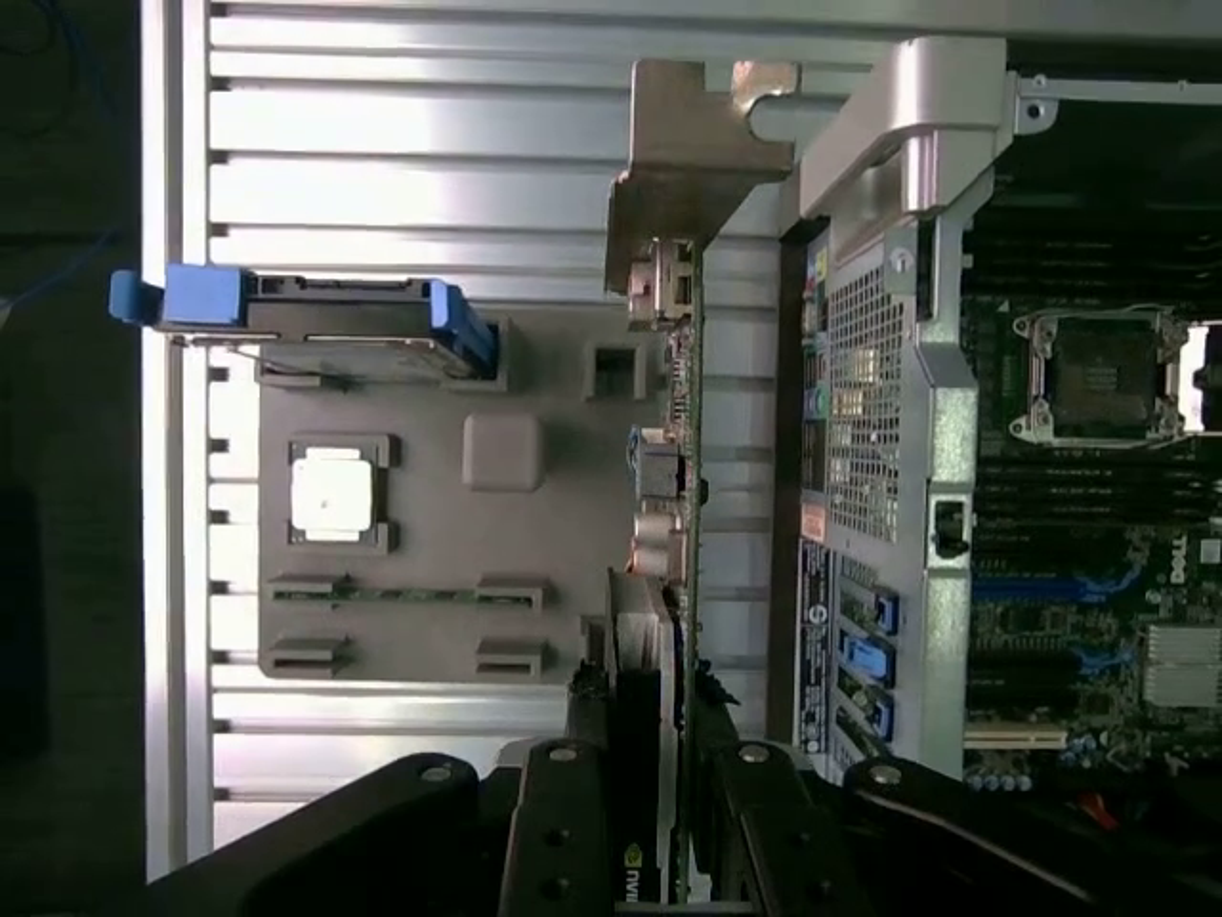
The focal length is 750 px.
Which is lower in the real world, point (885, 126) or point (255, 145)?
point (255, 145)
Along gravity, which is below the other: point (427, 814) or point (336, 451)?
point (336, 451)
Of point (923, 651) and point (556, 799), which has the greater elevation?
point (556, 799)
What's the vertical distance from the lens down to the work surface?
approx. 41.4 cm
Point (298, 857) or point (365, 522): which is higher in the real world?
point (298, 857)
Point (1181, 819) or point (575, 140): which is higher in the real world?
point (1181, 819)
